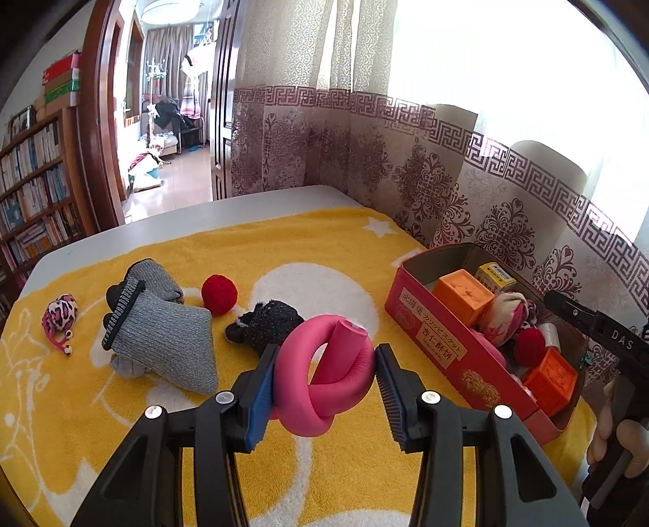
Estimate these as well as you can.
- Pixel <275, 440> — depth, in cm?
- Depth: 16.0cm.
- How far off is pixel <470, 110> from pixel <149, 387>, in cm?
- Estimated: 57.8cm.
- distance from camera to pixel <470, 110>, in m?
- Pixel <470, 110> sits about 0.296m away.
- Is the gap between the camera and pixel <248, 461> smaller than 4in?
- No
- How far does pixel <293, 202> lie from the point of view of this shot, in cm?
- The camera is 49.3cm from pixel <293, 202>.
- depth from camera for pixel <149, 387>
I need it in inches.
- Looks like 6.6in.
